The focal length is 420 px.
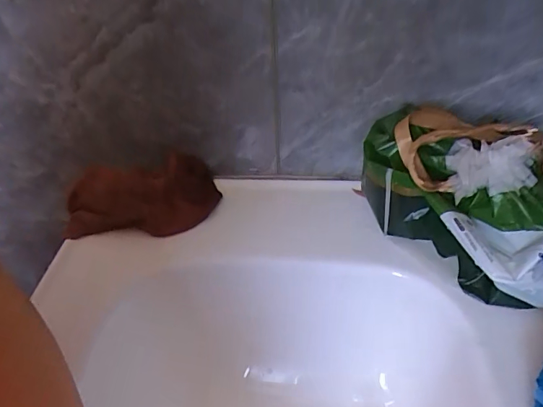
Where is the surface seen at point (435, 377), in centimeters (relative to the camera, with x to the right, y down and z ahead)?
(14.3, 15.2, 37.0)

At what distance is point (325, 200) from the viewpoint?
1.460ft

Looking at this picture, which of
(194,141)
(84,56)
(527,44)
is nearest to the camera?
(527,44)

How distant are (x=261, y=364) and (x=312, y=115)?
245 millimetres

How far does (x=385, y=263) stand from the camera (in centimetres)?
38.3

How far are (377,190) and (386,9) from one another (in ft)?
0.502

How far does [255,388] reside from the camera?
1.310 ft

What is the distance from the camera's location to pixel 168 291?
406 mm

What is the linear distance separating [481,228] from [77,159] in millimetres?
417

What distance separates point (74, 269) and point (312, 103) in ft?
0.917

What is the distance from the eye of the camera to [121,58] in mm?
392

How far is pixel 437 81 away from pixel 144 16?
10.56 inches

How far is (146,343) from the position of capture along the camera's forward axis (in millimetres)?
409

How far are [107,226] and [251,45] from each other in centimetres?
22.4

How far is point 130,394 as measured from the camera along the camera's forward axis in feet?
1.320

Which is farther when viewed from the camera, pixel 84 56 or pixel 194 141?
pixel 194 141

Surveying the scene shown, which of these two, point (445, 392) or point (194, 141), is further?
point (194, 141)

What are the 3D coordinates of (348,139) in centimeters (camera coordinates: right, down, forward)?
(7.9, -6.6, 43.5)

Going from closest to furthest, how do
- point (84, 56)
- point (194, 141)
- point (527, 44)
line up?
point (527, 44) → point (84, 56) → point (194, 141)

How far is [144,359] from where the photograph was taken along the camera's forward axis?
40.8 cm

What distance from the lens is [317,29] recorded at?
379 millimetres

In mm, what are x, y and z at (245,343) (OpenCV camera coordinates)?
(-24, 133, 402)
